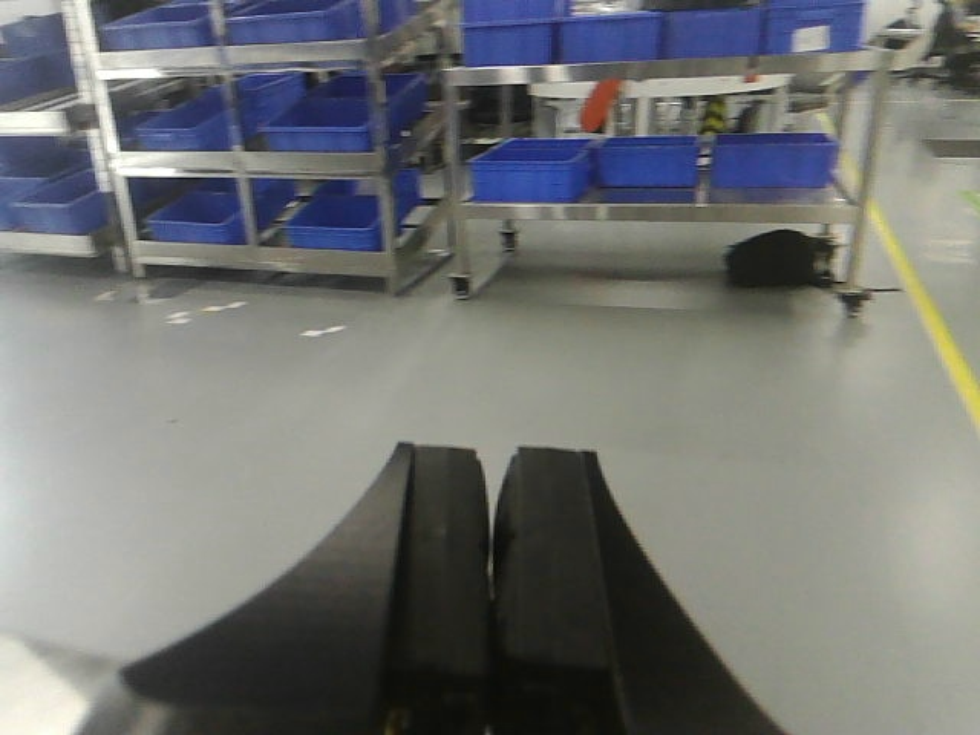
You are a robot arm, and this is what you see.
The crate at 760,160 appears at a camera distance of 2.86 m.
The physical width of the blue bin at 662,160 comes out to 0.20 m.
End to end, the blue bin at 662,160 spans about 0.38 m.
